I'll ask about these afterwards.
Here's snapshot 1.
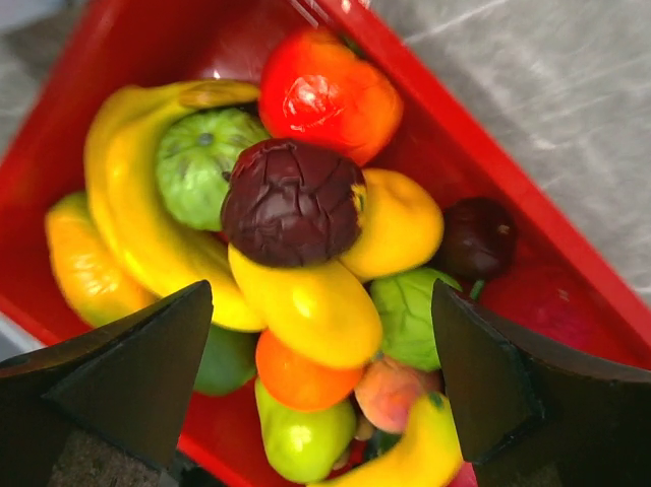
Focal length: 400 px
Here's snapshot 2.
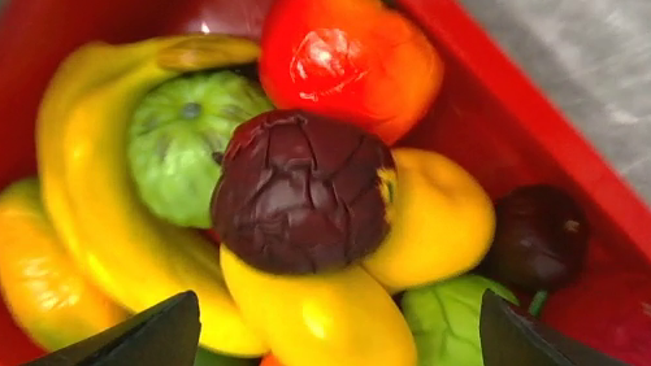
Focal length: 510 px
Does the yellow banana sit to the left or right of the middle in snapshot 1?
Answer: left
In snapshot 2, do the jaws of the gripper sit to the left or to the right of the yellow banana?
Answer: right
